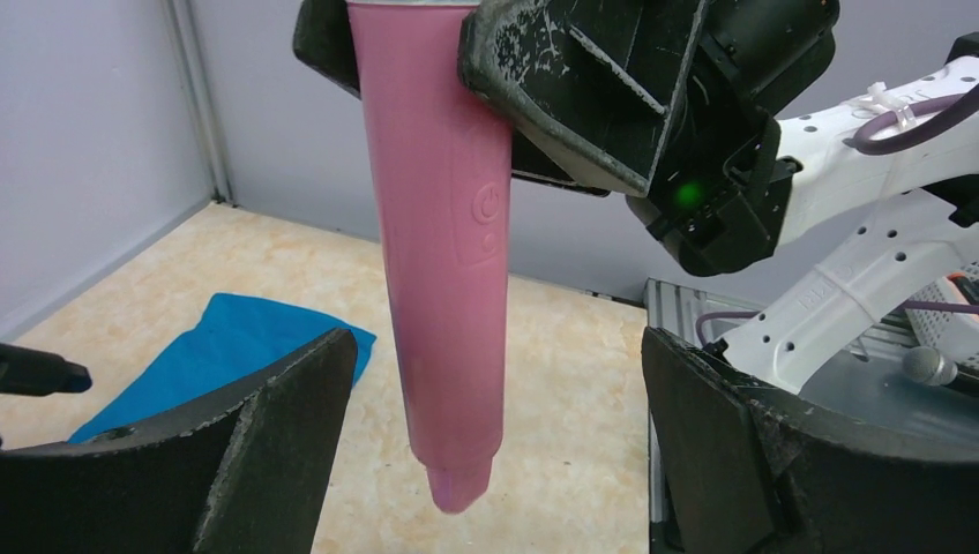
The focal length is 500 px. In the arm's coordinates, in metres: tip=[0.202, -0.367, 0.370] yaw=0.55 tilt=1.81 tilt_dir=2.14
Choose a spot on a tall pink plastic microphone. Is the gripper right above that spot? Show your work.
Tall pink plastic microphone: pixel (440, 139)
Spot straight below the gripper: (497, 341)
Gap right in the picture ≈ -0.018 m
Gap up in the picture ≈ -0.011 m, after correcting for the viewing angle (in raw pixels, the point is above the landing spot)
Picture right, in the arm's axes = (cos(yaw), sin(yaw)) = (cos(0.55), sin(0.55)) = (0.853, 0.523)
Picture up, in the arm's axes = (-sin(yaw), cos(yaw)) = (-0.523, 0.853)
Move = gap right · picture right + gap up · picture up = -0.018 · (0.853, 0.523) + (-0.011) · (-0.523, 0.853) = (-0.010, -0.019) m
Goal = tip + move = (0.202, -0.367) + (-0.010, -0.019) = (0.192, -0.386) m
Length of the move = √((-0.010)² + (-0.019)²) = 0.021 m
Lined up (within 0.02 m)? 0.021 ≥ 0.02, so no
